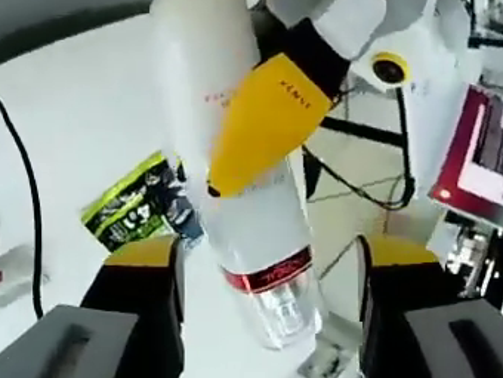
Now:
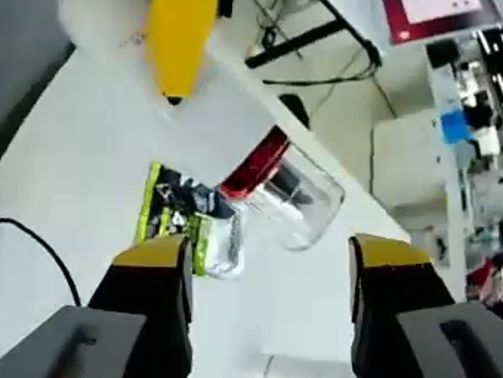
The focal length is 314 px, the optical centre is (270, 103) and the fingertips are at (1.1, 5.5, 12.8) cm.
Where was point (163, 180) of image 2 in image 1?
[156, 172]
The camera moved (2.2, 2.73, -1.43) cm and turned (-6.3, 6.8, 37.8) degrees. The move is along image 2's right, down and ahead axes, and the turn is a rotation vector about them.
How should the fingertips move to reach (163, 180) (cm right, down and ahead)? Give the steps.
In image 1: (156, 172)
Lens distortion: too large to triangulate
Estimated depth: about 32.8 cm
Right of the camera: about -11.9 cm
Down from the camera: about 8.6 cm
From the fingertips = (right, down, depth) - fingertips = (-11.9, 8.6, 32.8) - (1.1, 5.5, 12.8) = (-13.0, 3.1, 20.0) cm
Between the fingers? no
